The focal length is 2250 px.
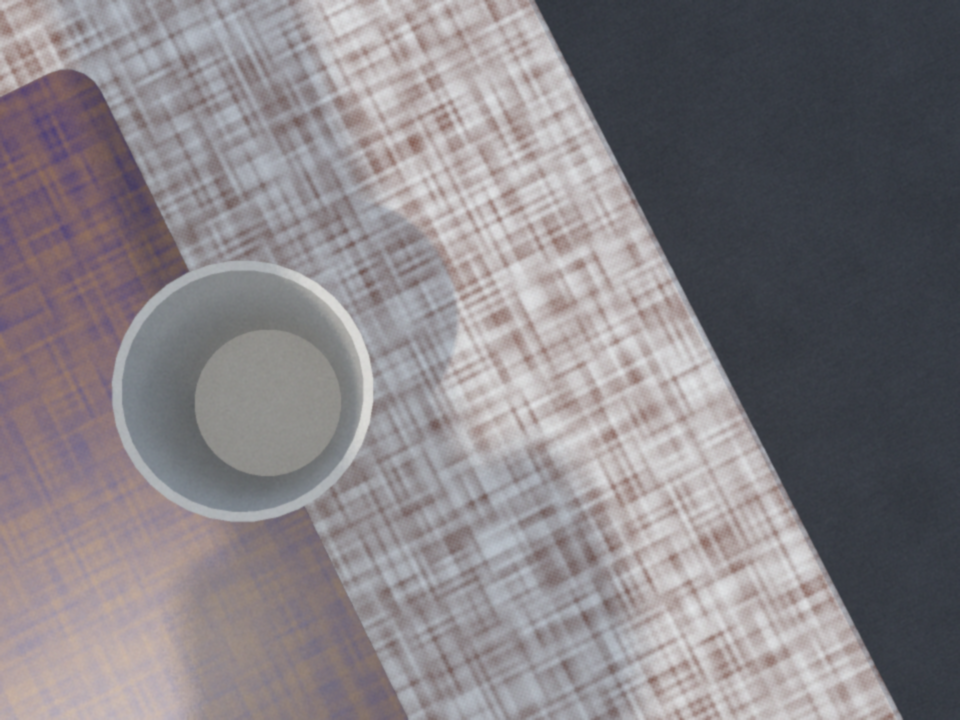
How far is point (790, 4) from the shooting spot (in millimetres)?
1716

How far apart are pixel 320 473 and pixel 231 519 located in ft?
0.128

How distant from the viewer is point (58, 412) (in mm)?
794

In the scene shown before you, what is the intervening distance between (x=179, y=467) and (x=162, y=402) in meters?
0.027

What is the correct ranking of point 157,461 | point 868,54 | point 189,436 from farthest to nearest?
point 868,54
point 189,436
point 157,461

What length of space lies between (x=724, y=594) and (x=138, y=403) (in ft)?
0.716

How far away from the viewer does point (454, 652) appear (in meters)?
0.790

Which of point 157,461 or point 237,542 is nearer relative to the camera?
point 157,461

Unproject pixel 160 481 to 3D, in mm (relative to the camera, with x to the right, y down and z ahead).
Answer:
(-100, 38, 704)

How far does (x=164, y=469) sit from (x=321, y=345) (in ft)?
0.282

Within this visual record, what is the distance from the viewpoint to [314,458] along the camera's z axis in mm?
789

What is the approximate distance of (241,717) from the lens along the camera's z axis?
78.7 centimetres

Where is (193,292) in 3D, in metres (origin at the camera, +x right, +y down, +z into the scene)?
(-0.091, -0.022, 0.720)

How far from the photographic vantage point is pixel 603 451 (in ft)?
2.608

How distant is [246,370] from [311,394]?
0.024 m

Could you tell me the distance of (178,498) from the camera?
70.4cm

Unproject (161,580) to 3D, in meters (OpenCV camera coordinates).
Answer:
(-0.112, 0.077, 0.790)

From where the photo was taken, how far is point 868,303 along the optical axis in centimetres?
170.2

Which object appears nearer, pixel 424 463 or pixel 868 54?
pixel 424 463

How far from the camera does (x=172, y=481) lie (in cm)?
71.4

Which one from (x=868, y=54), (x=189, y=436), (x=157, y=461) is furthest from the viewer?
(x=868, y=54)

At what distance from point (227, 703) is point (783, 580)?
200 millimetres
